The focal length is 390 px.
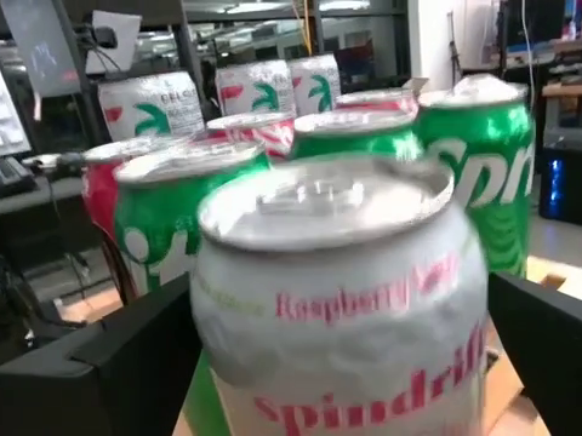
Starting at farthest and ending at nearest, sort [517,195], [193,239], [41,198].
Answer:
[41,198] → [517,195] → [193,239]

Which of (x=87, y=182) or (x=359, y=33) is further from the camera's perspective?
(x=359, y=33)

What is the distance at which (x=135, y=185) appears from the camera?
0.430 ft

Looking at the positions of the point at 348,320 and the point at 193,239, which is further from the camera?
the point at 193,239

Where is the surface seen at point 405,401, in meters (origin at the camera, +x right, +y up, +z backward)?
(0.021, -0.033, -0.069)

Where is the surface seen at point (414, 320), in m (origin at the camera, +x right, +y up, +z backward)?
(0.021, -0.018, -0.065)

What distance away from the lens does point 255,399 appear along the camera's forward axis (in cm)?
7.4

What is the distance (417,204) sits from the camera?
7.4cm

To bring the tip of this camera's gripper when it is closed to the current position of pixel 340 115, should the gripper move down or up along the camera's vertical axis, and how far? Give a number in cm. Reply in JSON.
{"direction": "up", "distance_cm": 6.8}

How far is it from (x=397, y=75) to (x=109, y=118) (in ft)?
14.426

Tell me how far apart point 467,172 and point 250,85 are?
0.164 metres

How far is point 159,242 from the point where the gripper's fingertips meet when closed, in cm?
6.5

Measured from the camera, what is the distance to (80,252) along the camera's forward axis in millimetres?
2939

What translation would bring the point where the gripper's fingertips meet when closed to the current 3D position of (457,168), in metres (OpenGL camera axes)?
(0.063, 0.042, -0.078)

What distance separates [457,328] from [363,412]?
2.3 centimetres

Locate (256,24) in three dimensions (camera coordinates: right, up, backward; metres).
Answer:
(-0.321, 1.834, -3.735)

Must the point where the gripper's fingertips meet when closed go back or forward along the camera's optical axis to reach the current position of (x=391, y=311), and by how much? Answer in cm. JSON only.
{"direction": "back", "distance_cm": 4.3}

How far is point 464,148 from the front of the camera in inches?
7.16

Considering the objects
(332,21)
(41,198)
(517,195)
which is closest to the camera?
(517,195)

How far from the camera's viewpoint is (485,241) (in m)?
0.195

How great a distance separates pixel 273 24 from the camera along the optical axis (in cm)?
382.5

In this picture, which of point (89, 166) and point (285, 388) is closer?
point (285, 388)

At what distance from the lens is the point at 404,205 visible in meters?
0.074

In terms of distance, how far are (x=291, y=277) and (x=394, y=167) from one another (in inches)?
1.67

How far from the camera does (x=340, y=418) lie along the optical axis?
69 mm

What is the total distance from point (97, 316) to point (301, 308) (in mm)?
653

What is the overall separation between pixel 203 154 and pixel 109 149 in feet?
0.257
